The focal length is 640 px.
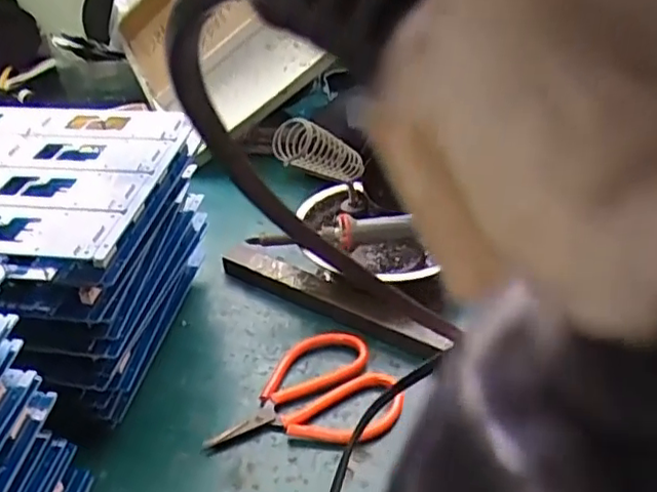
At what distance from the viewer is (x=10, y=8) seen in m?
0.740

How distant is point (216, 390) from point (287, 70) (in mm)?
310

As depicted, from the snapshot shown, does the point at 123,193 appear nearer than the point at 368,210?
Yes

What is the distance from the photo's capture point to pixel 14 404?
281 millimetres

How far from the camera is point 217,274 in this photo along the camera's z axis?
1.606 ft

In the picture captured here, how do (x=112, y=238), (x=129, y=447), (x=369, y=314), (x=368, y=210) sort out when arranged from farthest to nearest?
1. (x=368, y=210)
2. (x=369, y=314)
3. (x=129, y=447)
4. (x=112, y=238)

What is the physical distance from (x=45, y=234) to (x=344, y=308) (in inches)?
7.95

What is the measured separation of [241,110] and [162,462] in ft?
1.228

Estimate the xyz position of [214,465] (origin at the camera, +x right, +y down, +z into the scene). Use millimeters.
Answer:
(-64, 124, 359)

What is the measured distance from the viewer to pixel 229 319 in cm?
44.8

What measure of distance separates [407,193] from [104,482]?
0.924 ft

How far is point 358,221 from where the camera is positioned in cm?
44.3

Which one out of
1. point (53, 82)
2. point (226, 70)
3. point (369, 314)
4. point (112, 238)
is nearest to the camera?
point (112, 238)

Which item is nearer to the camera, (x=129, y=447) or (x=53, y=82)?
(x=129, y=447)

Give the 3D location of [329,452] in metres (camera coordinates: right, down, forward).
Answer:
(0.000, 0.117, 0.364)

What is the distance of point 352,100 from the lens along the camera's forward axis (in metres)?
0.535

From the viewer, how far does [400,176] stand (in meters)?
0.472

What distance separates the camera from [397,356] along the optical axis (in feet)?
1.389

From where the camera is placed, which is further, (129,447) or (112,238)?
(129,447)

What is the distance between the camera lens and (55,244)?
302 millimetres

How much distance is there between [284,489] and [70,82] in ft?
1.792

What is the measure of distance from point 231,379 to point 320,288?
0.296ft

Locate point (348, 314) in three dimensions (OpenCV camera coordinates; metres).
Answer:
(0.014, 0.046, 0.436)
